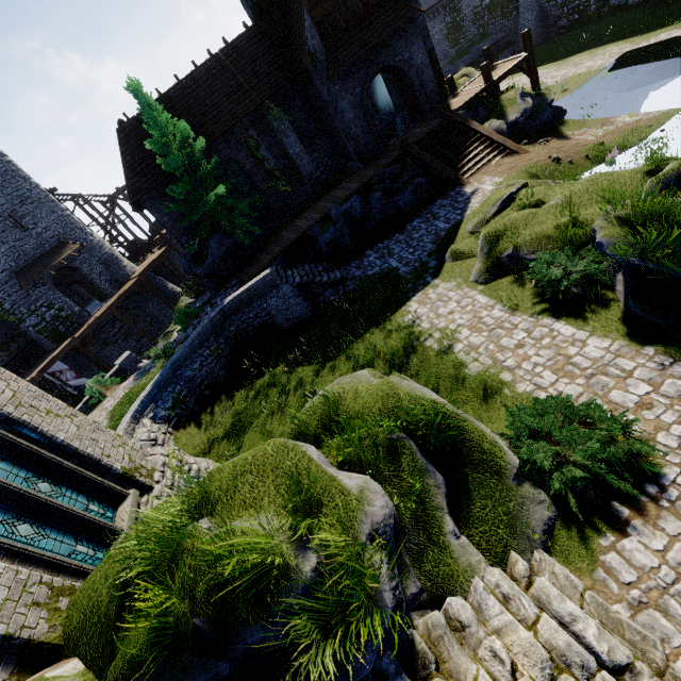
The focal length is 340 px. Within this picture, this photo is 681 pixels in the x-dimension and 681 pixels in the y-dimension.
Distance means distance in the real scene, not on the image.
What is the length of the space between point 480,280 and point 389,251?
19.9 feet

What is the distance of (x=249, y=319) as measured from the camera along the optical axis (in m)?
15.9

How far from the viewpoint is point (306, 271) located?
17.0 meters

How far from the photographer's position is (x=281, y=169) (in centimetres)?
2208

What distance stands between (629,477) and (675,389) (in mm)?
2047

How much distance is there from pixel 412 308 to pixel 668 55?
73.4 feet

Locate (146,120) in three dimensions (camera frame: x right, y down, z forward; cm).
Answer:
(-921, -1043, 1616)

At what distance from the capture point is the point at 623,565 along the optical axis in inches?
180

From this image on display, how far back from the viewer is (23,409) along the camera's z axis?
743cm

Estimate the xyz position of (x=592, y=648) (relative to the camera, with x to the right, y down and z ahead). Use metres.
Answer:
(2.90, 3.54, 3.92)

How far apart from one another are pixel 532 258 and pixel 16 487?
1317 cm

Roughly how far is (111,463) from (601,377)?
443 inches

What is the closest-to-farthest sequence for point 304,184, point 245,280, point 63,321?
point 245,280 → point 304,184 → point 63,321

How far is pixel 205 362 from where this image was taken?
48.3 ft

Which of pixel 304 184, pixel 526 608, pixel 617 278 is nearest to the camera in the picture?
pixel 526 608

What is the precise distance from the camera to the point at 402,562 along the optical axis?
4.85 metres

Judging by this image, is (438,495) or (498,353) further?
(498,353)

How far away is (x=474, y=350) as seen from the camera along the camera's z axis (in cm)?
915

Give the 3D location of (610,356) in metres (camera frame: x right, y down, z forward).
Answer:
(5.51, 0.34, 6.96)

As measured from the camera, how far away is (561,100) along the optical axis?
21.5 meters

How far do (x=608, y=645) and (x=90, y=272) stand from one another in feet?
124

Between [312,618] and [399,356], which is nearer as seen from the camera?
[312,618]

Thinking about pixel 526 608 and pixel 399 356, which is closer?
pixel 526 608
